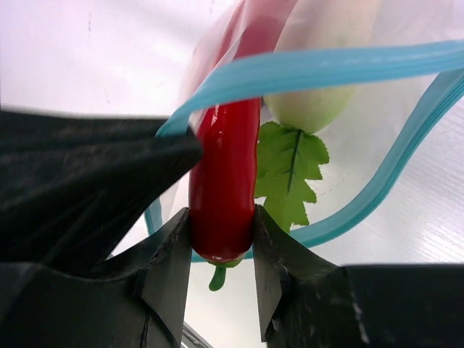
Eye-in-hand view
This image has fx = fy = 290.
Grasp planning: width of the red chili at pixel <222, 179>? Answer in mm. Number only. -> 28
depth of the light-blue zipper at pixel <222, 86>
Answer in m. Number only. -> 0.110
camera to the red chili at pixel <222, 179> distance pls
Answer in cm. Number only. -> 11.8
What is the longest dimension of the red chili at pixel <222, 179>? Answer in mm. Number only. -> 69
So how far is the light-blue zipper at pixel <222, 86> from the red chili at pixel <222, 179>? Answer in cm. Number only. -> 3.7
